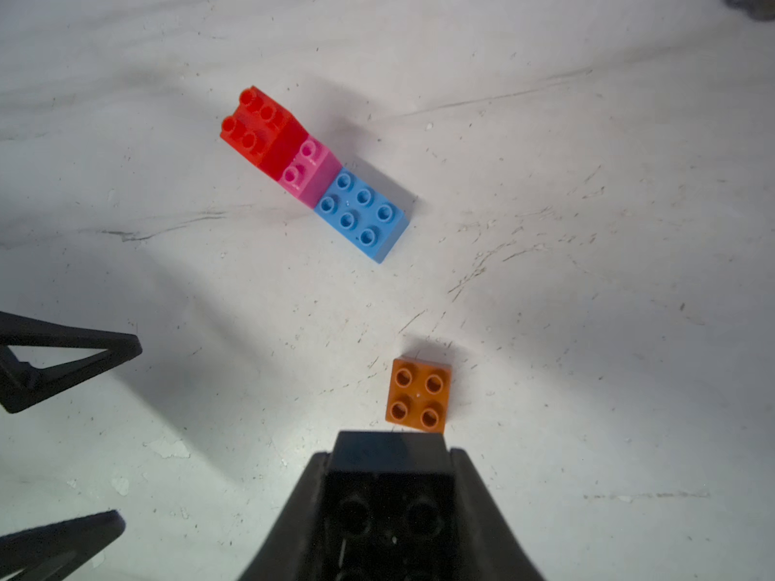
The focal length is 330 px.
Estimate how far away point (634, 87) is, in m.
0.184
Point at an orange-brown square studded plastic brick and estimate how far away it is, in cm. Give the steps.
Position in the image: (418, 392)
Endpoints: (389, 390), (448, 398)
Size in the image = sqrt((448 - 389)**2 + (398 - 390)**2) = 60 px
Physical size ~ 3.2 cm
Distance from the camera = focal length * physical size / size in the image = 330 * 3.2 / 60 = 17.6 cm
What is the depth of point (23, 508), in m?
0.250
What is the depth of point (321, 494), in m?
0.078
